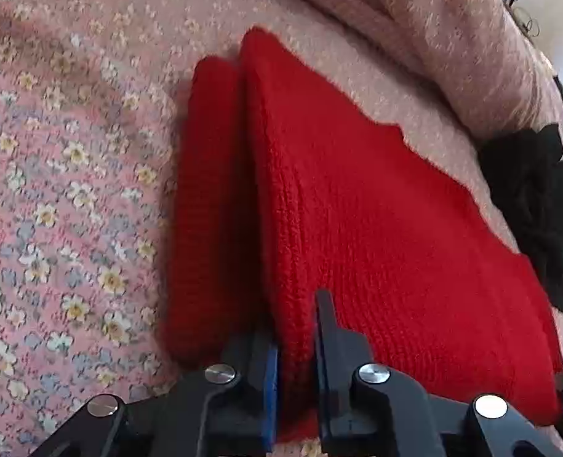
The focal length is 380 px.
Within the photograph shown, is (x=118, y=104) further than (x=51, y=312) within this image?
Yes

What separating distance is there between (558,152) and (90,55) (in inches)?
27.95

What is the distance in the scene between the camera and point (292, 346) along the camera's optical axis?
9.4 centimetres

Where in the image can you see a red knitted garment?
[391, 234]

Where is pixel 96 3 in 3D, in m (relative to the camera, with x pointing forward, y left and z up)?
(0.167, 0.106, 0.124)

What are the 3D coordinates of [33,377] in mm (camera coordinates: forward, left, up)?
(92, 77, -47)

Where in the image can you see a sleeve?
(206, 221)

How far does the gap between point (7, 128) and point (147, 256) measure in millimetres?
77

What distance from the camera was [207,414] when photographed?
6.8cm

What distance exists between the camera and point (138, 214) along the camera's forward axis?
0.474 ft

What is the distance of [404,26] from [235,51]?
0.214 meters

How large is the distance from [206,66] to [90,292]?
5.16 inches

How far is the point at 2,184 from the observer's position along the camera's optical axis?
4.24 inches

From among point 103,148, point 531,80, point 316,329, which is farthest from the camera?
point 531,80

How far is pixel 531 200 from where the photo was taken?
20.26 inches

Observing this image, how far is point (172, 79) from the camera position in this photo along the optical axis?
18.8 cm

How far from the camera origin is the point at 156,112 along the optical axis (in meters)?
0.167

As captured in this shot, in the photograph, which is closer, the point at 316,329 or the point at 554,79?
the point at 316,329

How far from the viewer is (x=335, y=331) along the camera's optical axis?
9.8 centimetres
